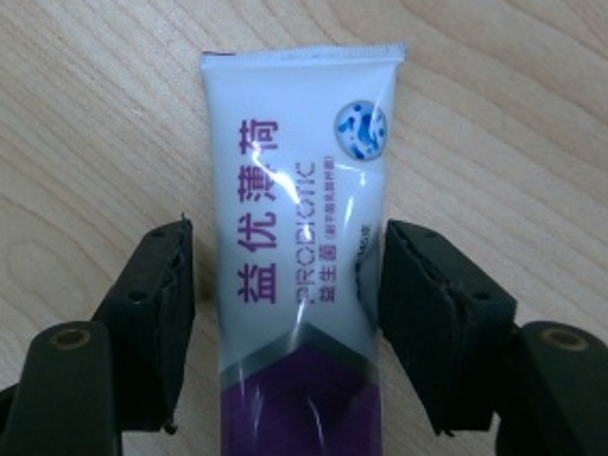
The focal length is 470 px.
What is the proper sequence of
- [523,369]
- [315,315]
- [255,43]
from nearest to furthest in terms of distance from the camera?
[523,369] → [315,315] → [255,43]

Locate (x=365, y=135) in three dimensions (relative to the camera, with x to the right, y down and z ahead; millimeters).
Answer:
(12, -19, 99)

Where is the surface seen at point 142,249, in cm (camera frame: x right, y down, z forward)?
(-2.9, 0.4, 8.0)

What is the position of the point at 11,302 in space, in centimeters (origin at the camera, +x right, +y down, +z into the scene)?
(-7.2, 1.8, 10.6)

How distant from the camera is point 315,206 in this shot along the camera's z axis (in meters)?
0.096

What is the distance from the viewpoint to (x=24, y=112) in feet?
0.353

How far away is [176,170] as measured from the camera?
11.1 cm

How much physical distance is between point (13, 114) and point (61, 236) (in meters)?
0.033

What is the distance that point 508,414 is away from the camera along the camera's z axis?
7.0 centimetres

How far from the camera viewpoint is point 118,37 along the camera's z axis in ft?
0.362

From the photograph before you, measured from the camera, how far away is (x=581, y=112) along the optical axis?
12.1 cm

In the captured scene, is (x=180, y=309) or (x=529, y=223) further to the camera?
(x=529, y=223)

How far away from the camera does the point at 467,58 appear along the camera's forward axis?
0.388 feet

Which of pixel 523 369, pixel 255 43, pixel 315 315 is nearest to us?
pixel 523 369

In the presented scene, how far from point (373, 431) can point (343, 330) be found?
0.019 meters

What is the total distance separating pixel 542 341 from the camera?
0.068 m

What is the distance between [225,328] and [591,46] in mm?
111

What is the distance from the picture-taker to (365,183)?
9.8 cm

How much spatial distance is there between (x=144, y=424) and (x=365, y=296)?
0.141 feet

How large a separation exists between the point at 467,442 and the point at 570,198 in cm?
6.4

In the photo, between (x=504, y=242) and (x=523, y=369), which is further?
(x=504, y=242)

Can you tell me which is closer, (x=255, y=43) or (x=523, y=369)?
(x=523, y=369)

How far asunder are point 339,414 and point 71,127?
89 millimetres
